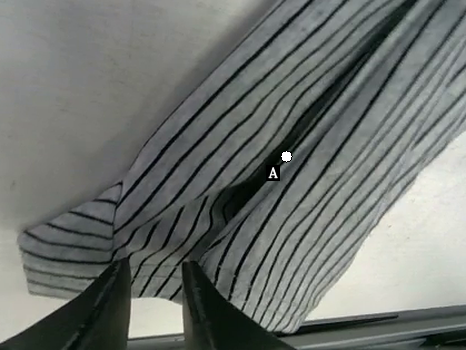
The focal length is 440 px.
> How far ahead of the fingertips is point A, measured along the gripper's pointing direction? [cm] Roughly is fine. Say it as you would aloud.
three centimetres
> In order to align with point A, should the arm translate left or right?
right
